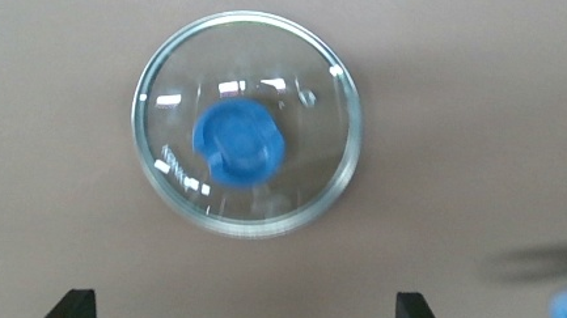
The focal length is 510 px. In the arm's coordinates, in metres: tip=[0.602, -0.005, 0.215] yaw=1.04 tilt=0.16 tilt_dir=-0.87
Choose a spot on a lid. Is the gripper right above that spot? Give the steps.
Lid: pixel (246, 123)
Going straight down, the gripper lands at: (279, 141)
Offset right in the picture ≈ -0.021 m
Offset up in the picture ≈ 0.013 m
Picture right, in the arm's axes = (cos(yaw), sin(yaw)) = (cos(1.04), sin(1.04)) = (0.506, 0.862)
Picture up, in the arm's axes = (-sin(yaw), cos(yaw)) = (-0.862, 0.506)
Move = offset right × picture right + offset up × picture up = -0.021 × (0.506, 0.862) + 0.013 × (-0.862, 0.506) = (-0.022, -0.012) m
Goal = tip + move = (0.602, -0.005) + (-0.022, -0.012) = (0.580, -0.017) m
Length of the move = √((-0.022)² + (-0.012)²) = 0.025 m
Lined up (within 0.02 m)? 0.025 ≥ 0.02, so no
